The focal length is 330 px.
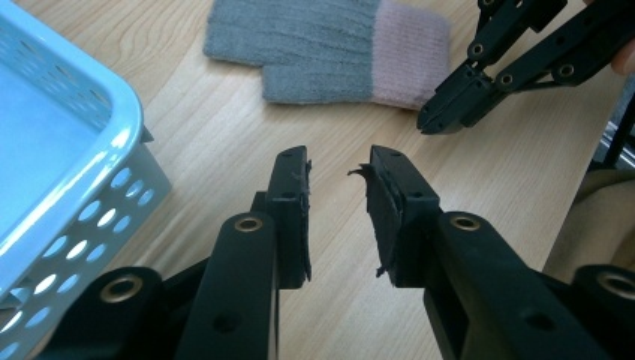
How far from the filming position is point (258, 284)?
0.193 ft

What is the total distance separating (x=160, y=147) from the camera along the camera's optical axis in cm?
17.8

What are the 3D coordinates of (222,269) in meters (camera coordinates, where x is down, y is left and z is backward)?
(0.017, 0.018, -0.063)

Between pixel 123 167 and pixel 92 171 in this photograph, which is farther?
pixel 123 167

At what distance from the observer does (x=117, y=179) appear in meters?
0.118

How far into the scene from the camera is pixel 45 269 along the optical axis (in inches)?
4.35

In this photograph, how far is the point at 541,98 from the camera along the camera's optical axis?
234 mm

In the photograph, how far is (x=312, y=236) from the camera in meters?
0.177

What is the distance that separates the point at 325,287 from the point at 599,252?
19.9 cm

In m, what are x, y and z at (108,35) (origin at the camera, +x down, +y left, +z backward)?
(-0.088, 0.126, -0.195)

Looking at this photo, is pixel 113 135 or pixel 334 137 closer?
pixel 113 135

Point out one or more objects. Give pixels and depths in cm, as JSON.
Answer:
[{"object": "light blue perforated basket", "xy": [113, 113], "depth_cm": 9.4}]

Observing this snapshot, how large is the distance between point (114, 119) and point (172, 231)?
0.086m

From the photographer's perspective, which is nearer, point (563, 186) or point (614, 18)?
point (614, 18)

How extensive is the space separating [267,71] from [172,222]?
0.102 metres

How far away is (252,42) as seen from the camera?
0.656 ft

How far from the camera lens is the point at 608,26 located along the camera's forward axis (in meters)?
0.124

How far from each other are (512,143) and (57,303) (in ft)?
0.870
